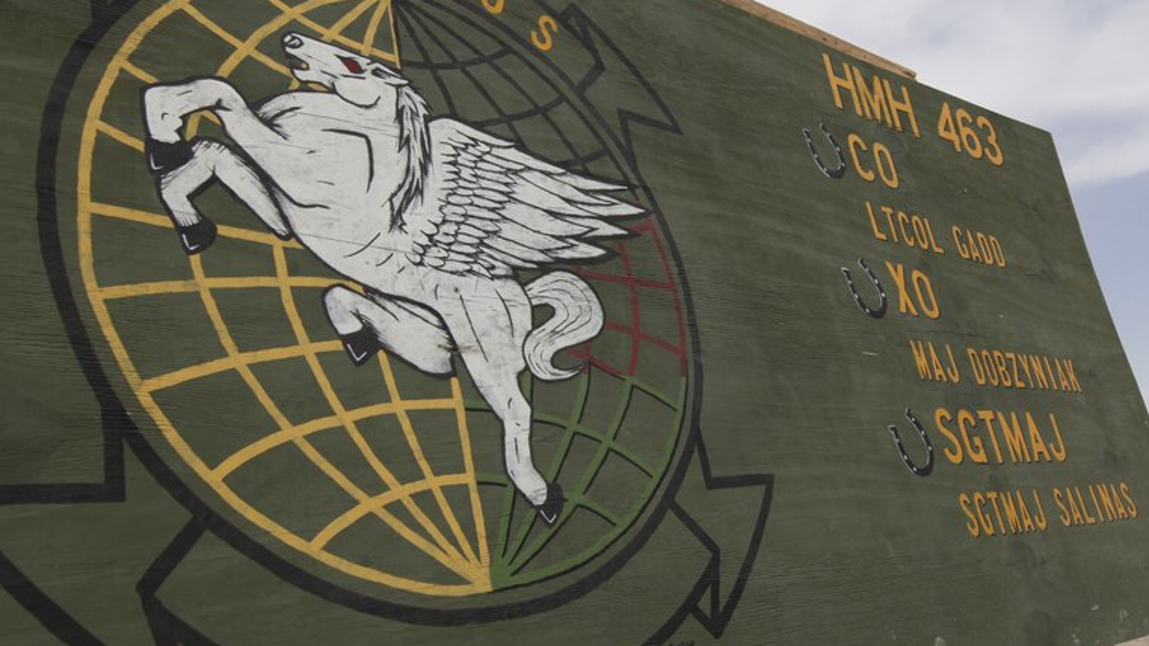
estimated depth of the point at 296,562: 114 cm
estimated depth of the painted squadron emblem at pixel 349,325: 125 cm
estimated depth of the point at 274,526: 114 cm
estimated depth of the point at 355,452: 121 cm
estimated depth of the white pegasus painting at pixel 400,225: 132 cm
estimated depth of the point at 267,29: 131 cm
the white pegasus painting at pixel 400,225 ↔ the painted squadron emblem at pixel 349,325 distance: 14 cm
